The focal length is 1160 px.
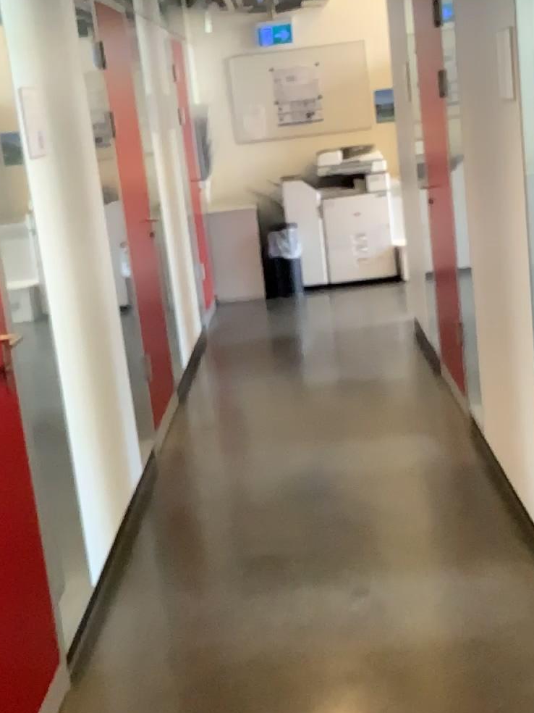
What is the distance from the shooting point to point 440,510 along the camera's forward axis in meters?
4.42

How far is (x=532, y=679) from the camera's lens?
3089mm

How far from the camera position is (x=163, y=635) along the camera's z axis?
11.9ft

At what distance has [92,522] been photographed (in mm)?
4101

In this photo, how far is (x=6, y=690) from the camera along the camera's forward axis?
2.86 metres

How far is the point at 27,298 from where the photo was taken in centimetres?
363

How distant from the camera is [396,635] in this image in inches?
136

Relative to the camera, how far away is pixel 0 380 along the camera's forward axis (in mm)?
3016

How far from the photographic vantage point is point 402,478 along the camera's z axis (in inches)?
191
